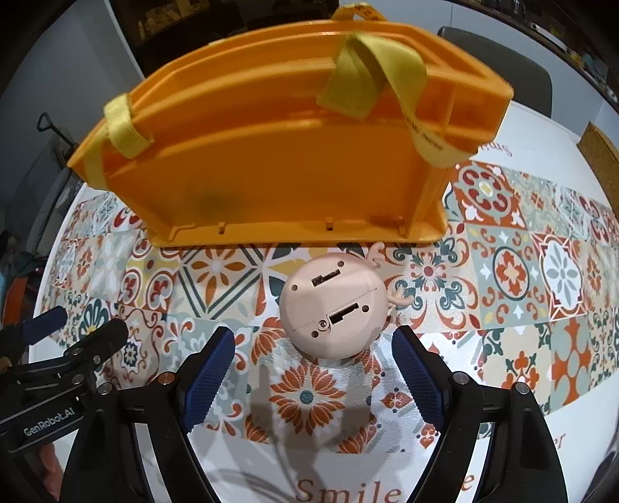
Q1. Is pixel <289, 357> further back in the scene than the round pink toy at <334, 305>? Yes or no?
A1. Yes

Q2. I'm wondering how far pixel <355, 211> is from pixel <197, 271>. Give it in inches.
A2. 5.9

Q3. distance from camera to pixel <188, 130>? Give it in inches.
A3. 3.8

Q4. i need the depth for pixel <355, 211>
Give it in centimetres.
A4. 17.5

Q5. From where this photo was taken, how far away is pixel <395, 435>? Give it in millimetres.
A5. 131

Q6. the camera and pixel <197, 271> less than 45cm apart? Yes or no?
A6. Yes

